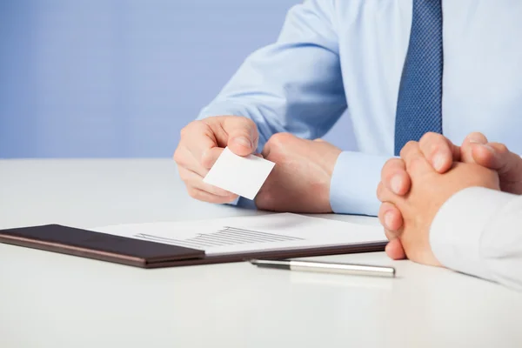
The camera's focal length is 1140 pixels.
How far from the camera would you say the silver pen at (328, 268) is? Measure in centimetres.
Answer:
The silver pen at (328, 268) sits about 111.8 cm away.
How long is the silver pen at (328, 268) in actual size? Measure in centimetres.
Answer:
It's 14.2 cm long.
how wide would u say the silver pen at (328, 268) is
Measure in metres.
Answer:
Close to 0.009 m.
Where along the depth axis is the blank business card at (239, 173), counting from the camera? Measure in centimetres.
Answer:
133.4 cm.
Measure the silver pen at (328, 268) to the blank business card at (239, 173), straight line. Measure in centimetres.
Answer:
About 25.3 cm.
